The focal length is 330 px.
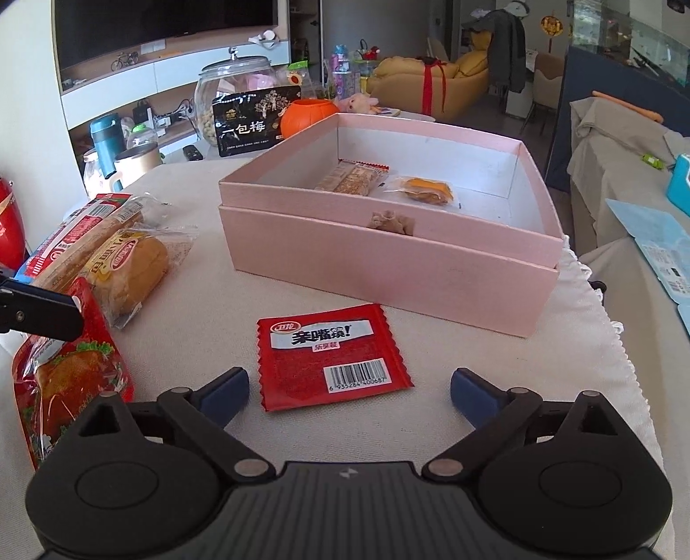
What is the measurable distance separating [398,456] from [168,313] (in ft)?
0.538

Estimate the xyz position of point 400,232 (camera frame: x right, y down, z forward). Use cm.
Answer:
(2.9, -2.5, 16.8)

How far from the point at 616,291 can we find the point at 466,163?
47.8 centimetres

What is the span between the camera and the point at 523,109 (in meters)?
3.127

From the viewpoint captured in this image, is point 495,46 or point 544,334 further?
point 495,46

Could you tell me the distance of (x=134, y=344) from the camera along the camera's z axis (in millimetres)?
174

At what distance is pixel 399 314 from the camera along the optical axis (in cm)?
19.1

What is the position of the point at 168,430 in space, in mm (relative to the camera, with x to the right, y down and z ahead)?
(-48, 40, 72)

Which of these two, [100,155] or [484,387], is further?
[100,155]

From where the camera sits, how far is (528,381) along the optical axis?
0.488 ft

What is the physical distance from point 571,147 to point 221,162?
1874 millimetres

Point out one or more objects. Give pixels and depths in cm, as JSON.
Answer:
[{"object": "small red sachet", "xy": [333, 355], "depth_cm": 16.6}, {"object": "pink box", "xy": [388, 269], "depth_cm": 18.2}, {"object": "table", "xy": [433, 331], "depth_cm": 18.1}, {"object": "bun packet", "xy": [128, 269], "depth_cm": 18.7}]

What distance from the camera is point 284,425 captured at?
0.455 feet

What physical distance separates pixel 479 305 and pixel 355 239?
3.10 inches

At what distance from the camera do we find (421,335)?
17.9 cm

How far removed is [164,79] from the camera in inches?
57.08

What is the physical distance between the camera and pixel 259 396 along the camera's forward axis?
0.150 meters

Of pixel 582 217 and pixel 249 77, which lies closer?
pixel 249 77
